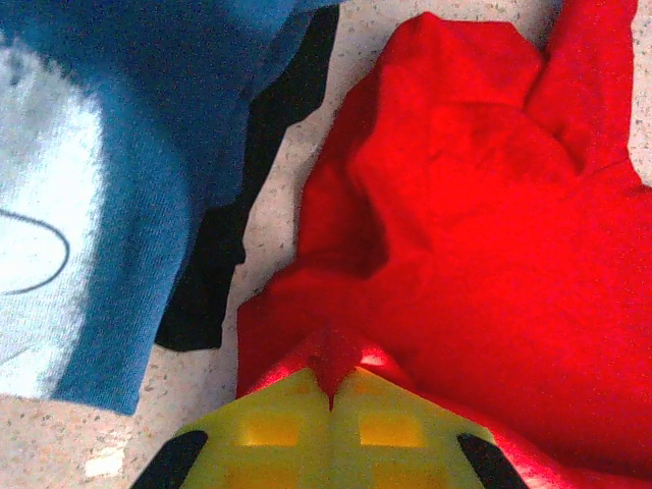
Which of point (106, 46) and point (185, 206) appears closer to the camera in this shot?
point (106, 46)

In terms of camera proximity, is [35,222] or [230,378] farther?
[230,378]

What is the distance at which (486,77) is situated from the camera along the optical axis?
0.190 metres

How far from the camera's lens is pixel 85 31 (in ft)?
0.232

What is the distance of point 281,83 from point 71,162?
0.265ft

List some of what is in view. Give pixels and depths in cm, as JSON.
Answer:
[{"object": "red t-shirt", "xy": [478, 205], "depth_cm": 21.5}]

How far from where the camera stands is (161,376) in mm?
194

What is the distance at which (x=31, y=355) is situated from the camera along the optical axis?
12.0 centimetres

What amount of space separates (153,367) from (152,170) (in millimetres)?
135

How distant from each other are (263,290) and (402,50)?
5.01 inches

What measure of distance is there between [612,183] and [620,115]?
38 mm

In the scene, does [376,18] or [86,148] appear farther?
[376,18]

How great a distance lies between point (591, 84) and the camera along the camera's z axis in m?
0.205

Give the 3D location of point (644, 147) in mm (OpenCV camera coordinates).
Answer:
(200, -61, 246)

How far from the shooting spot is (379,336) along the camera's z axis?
0.208 meters

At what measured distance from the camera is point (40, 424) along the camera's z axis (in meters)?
0.184

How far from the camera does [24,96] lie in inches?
3.05

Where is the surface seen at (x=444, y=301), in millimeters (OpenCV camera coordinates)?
(66, 32, 220)
